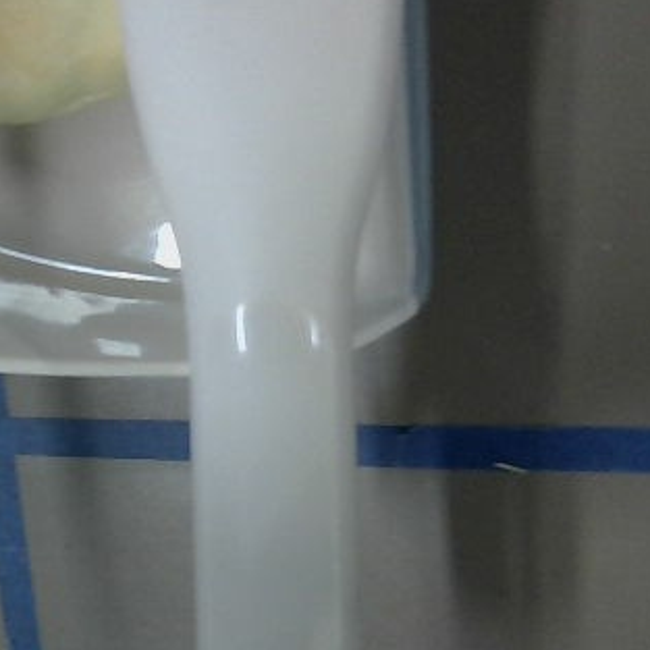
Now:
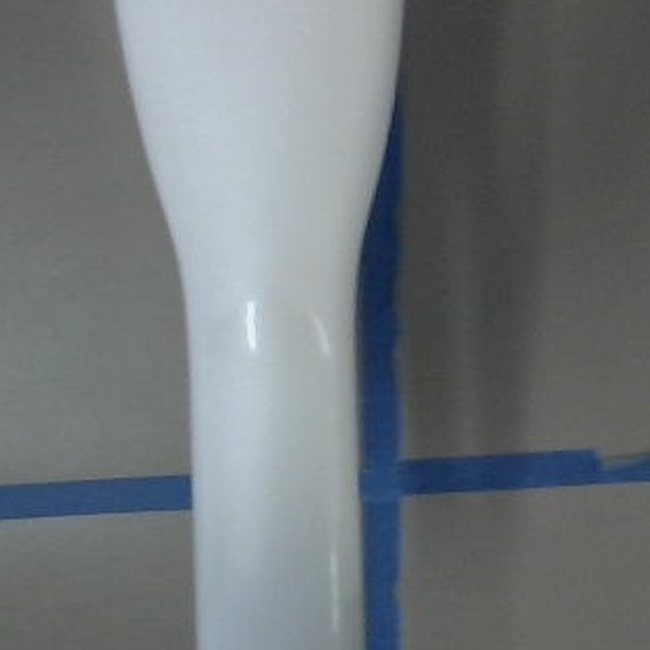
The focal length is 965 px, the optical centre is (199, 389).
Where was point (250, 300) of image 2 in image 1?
moved
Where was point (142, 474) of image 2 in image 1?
out of view
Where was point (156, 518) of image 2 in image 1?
out of view
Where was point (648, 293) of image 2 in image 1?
out of view
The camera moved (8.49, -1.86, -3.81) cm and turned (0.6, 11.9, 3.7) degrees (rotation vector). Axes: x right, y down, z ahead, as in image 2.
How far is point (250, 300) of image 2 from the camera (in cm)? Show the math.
Same point in image 1: it moved, so can't triangulate
Depth by eye ≈ 11.9 cm
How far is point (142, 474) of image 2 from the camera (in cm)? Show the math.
Same point in image 1: out of view, so can't triangulate
Depth by eye ≈ 24.7 cm
